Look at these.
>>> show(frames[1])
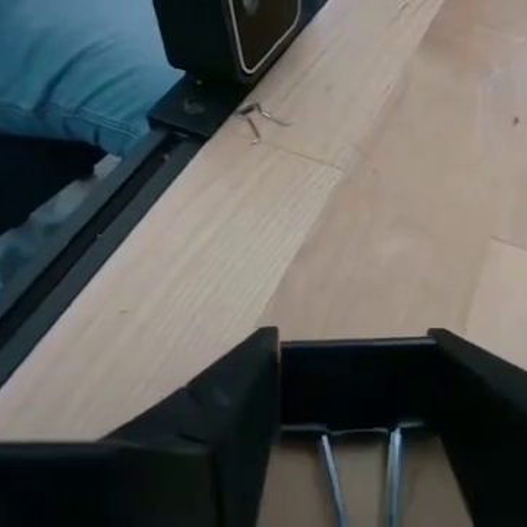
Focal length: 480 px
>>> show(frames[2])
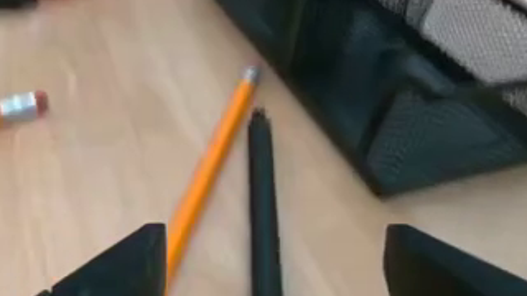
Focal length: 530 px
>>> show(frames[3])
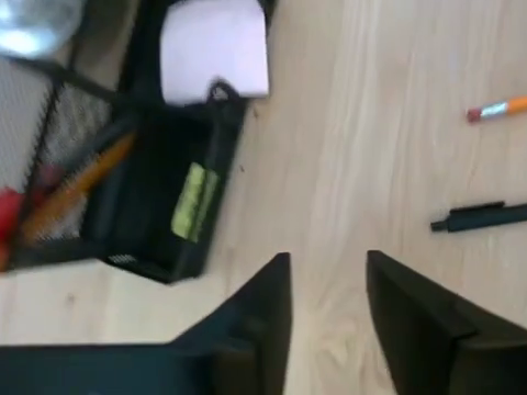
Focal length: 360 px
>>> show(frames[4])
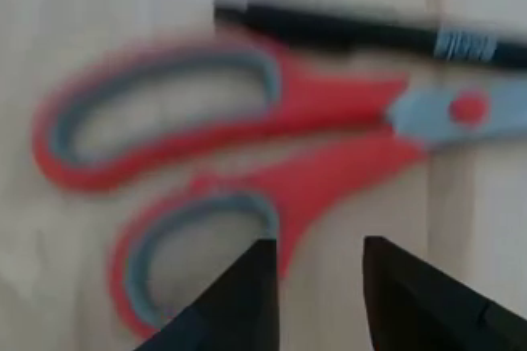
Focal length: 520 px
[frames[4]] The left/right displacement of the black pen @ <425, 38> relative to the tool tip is 36 mm right.
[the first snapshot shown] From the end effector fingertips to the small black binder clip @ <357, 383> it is 12 mm.
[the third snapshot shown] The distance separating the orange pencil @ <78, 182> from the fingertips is 169 mm.
